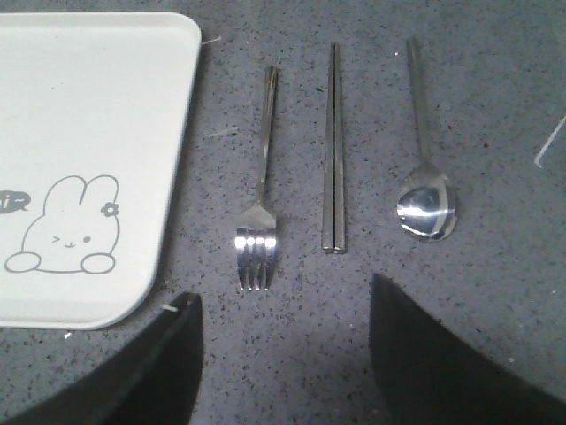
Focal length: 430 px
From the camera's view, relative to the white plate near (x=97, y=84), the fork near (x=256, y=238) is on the right.
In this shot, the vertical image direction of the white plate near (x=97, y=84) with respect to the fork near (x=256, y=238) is up.
